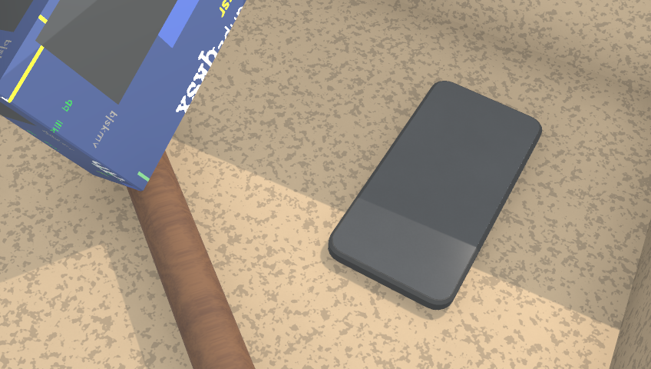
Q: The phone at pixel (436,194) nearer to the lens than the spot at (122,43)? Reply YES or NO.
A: NO
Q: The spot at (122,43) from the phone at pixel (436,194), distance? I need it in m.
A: 0.175 metres
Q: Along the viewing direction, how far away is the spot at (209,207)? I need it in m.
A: 0.425 metres
